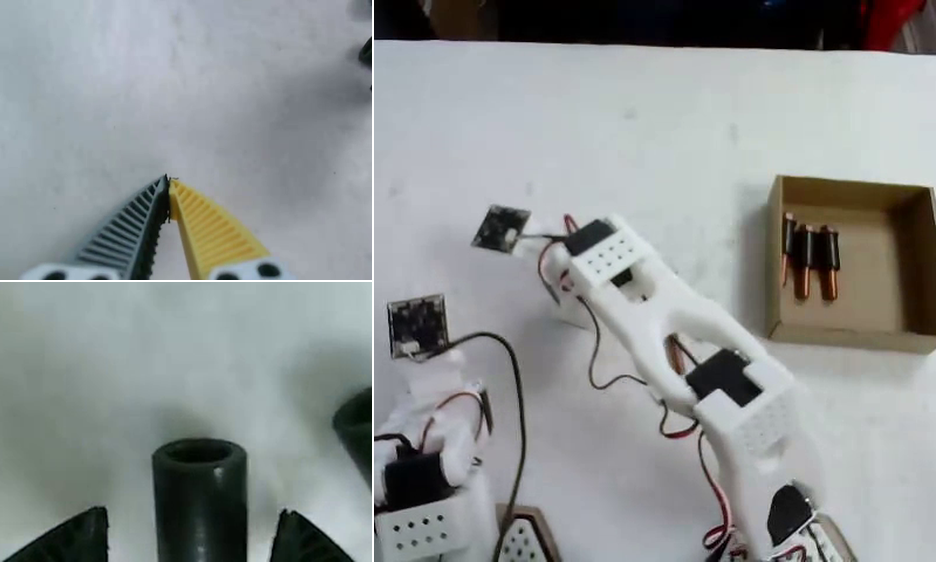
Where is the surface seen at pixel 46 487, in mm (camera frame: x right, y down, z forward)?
(-27, 13, 115)

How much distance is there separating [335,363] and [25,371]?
58 mm

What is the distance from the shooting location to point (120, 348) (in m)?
0.110

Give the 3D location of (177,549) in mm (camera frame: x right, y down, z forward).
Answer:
(-2, 23, 105)

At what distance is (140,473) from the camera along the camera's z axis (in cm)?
11.7

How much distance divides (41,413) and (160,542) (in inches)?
1.29

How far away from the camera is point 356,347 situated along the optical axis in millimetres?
116

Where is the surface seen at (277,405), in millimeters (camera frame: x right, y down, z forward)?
(18, -3, 117)

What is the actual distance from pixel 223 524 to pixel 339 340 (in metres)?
0.042

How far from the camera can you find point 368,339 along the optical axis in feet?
0.380

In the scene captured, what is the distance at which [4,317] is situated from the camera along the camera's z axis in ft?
0.345

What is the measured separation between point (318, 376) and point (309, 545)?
3.2 centimetres

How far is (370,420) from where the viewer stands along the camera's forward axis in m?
0.111

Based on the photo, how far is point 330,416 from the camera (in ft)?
0.390

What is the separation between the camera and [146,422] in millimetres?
114

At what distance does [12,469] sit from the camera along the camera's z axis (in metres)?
0.113
